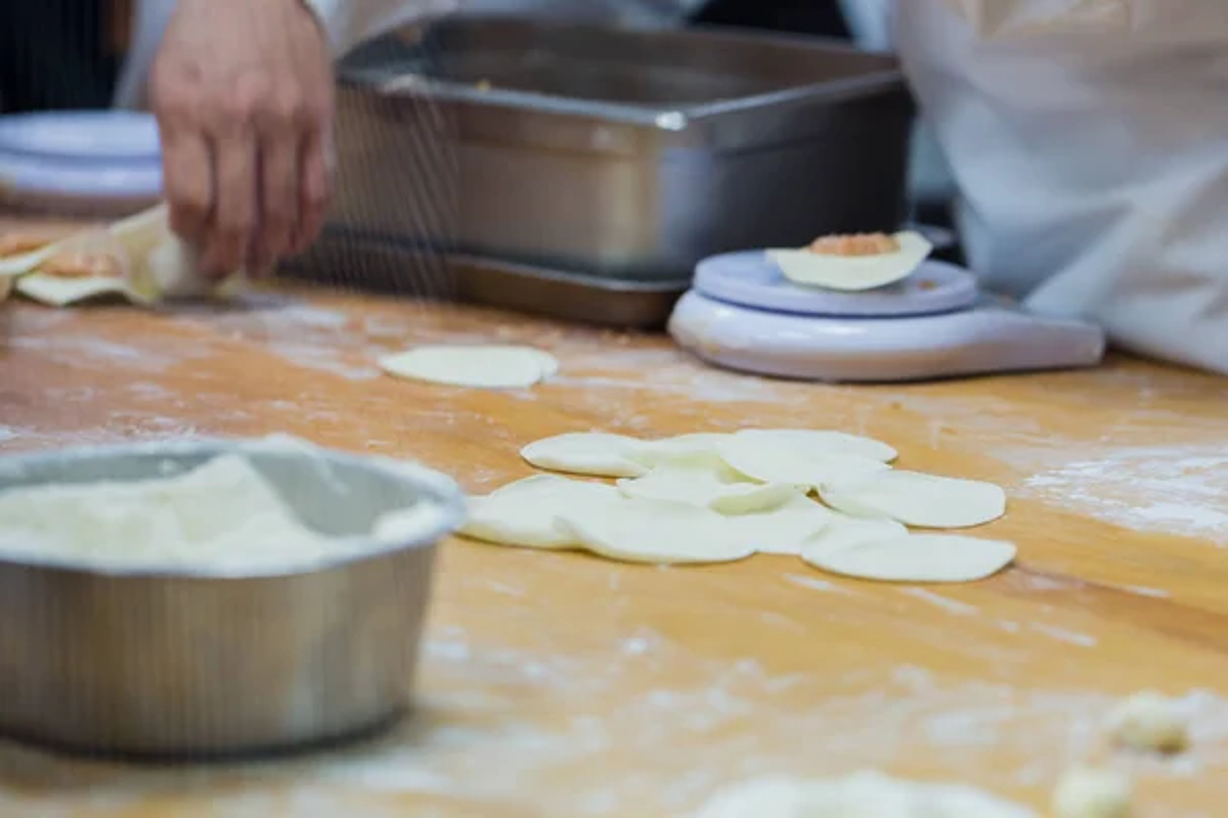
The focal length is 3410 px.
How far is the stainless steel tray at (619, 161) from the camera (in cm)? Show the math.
Opposite edges: (341, 135), (904, 165)
Actual size ≈ 31.9 cm
Size in pixels = √((904 − 341)² + (165 − 135)²) = 564 px
Depth = focal length × actual size / size in pixels = 3410 × 31.9 / 564 = 192.9 cm
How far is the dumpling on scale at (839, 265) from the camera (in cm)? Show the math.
Opposite edges: (778, 269), (932, 247)
Actual size ≈ 8.3 cm
Size in pixels = √((932 − 778)² + (269 − 247)²) = 156 px
Depth = focal length × actual size / size in pixels = 3410 × 8.3 / 156 = 181.4 cm
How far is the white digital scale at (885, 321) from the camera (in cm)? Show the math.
Opposite edges: (671, 312), (1104, 334)
Actual size ≈ 22.9 cm
Size in pixels = √((1104 − 671)² + (334 − 312)²) = 434 px
Depth = focal length × actual size / size in pixels = 3410 × 22.9 / 434 = 179.9 cm
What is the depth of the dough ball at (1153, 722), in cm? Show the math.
Opposite edges: (1107, 725), (1188, 726)
Actual size ≈ 3.2 cm
Size in pixels = √((1188 − 1107)² + (726 − 725)²) = 81 px
Depth = focal length × actual size / size in pixels = 3410 × 3.2 / 81 = 134.7 cm
